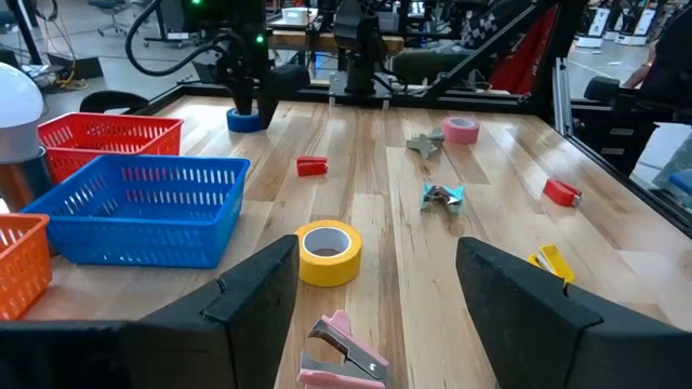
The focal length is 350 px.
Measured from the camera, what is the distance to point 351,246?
30.3cm

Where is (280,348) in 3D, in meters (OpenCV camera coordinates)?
(-0.017, 0.038, 0.088)

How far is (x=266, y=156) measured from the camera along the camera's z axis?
20.00 inches

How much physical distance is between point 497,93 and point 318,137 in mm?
459

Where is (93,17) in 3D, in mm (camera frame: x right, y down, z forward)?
(-2921, -2066, 3969)

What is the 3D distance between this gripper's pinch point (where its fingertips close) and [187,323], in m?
0.064

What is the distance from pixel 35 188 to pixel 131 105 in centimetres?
33.6

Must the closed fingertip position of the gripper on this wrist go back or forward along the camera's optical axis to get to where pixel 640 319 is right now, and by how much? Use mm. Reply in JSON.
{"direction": "back", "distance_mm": 49}

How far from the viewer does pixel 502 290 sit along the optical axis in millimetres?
82

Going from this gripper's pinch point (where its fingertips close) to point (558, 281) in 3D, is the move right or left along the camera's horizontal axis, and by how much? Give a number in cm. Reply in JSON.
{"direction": "right", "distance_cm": 3.5}

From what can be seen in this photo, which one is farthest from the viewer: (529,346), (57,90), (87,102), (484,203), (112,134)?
(57,90)

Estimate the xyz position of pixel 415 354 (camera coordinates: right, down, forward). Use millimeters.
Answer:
(47, 111, 246)

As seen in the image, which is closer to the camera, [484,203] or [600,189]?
[484,203]

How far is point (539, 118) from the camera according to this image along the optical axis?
709mm

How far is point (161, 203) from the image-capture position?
378 mm

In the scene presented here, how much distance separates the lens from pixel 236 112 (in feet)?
1.907

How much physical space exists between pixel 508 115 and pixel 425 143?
290 millimetres

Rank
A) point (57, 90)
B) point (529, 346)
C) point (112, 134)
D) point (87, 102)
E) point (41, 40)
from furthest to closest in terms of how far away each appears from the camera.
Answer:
point (41, 40) → point (57, 90) → point (87, 102) → point (112, 134) → point (529, 346)

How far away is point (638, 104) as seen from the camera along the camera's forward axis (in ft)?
2.368

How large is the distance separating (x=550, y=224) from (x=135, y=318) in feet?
1.347

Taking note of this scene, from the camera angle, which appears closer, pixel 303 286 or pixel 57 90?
pixel 303 286

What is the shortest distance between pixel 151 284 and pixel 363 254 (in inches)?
7.28

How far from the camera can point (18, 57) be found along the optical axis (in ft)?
10.694

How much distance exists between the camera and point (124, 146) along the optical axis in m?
0.464

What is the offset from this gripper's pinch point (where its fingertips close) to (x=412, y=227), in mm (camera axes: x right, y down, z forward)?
(58, 12, 264)

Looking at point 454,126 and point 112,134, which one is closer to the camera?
point 112,134

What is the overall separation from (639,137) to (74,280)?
39.04 inches
